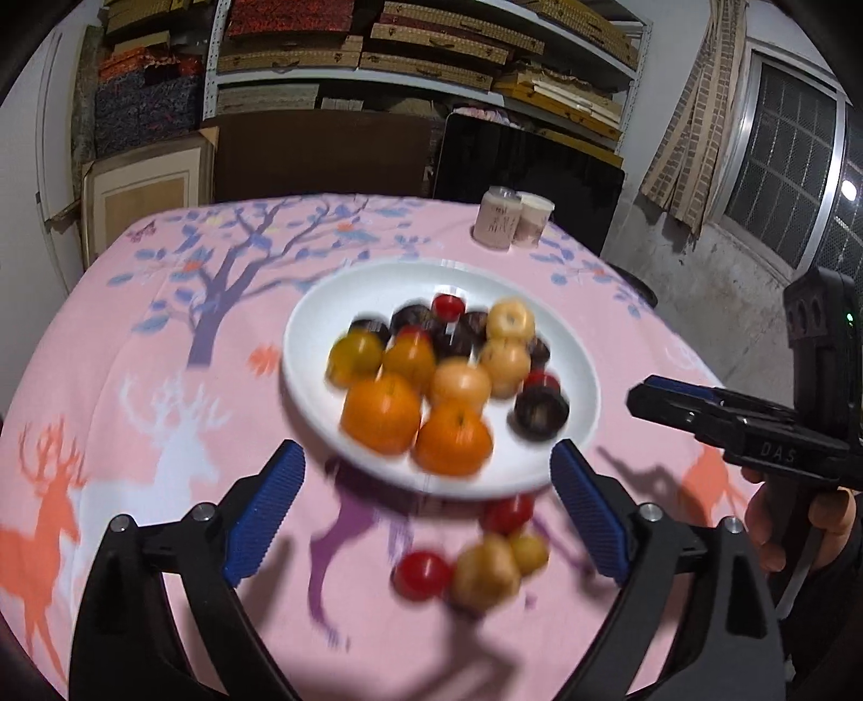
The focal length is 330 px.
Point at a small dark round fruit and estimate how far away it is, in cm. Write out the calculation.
Location: (540, 412)
Edges: (537, 441), (545, 386)
Size in pixels = √((545 − 537)² + (441 − 386)²) = 56 px
Real size ≈ 3.9 cm
Distance = focal length × real size / size in pixels = 330 × 3.9 / 56 = 23.0 cm
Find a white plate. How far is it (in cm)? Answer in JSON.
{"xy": [382, 286], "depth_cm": 32.3}
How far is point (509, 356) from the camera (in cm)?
24.4
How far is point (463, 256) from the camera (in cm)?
45.8
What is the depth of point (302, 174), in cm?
105.5
